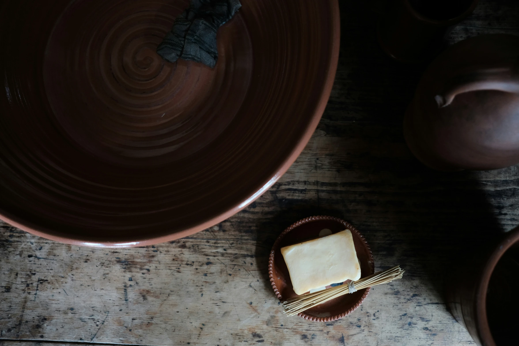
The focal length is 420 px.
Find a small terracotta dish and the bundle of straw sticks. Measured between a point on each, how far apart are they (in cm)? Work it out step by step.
Small terracotta dish: at (310, 233), depth ~ 53.5 cm
Bundle of straw sticks: at (339, 290), depth ~ 51.4 cm
Gap across the image ~ 7.3 cm
Depth gap = 53.5 - 51.4 = 2.1 cm
Distance = sqrt(gap across the image**2 + depth gap**2) = sqrt(7.3**2 + 2.1**2) = 7.6 cm
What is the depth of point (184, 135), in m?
0.53
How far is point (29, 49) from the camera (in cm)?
52.8
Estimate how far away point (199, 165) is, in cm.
49.9
